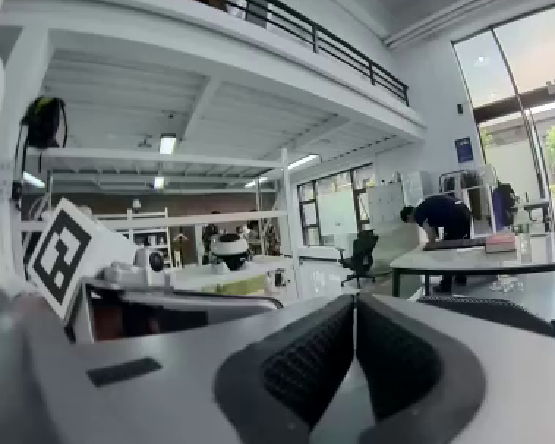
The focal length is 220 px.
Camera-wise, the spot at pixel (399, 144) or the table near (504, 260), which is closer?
table near (504, 260)

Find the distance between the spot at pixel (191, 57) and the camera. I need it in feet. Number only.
5.3

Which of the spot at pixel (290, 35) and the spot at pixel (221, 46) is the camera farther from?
spot at pixel (290, 35)

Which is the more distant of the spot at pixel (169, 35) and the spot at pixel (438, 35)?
spot at pixel (438, 35)

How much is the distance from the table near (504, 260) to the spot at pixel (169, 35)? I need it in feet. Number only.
9.0

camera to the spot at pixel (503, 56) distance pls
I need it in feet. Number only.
6.5

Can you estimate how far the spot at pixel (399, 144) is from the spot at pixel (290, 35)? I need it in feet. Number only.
10.8

